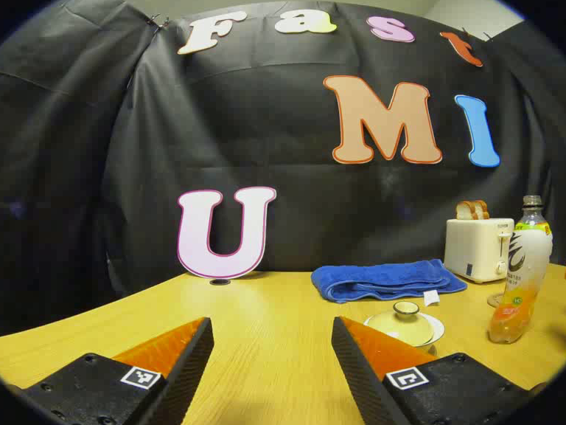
If you stretched a string from pixel (303, 356) straight to pixel (127, 293), how long would it be?
[1] 229 cm
[2] 132 cm
[3] 76 cm
3

If you stretched a string from pixel (130, 218) straight to pixel (365, 60), how long would it be?
[1] 61 cm
[2] 20 cm
[3] 106 cm
[4] 35 cm
3

If you stretched a string from pixel (273, 225) straight to pixel (272, 281), how long would it be?
[1] 21 cm
[2] 4 cm
[3] 9 cm
[4] 2 cm
1

How much distance separates the camera from pixel (130, 218)?
[1] 71 cm
[2] 143 cm
[3] 35 cm
1

What's the depth to pixel (127, 293)?
[1] 34 cm
[2] 48 cm
[3] 69 cm
3

Pixel (144, 221) is how far from the camera?
[1] 34 cm
[2] 8 cm
[3] 16 cm
[4] 72 cm
4

How far back from the lens is pixel (273, 225)?
[1] 282 cm
[2] 75 cm
[3] 548 cm
[4] 145 cm
2

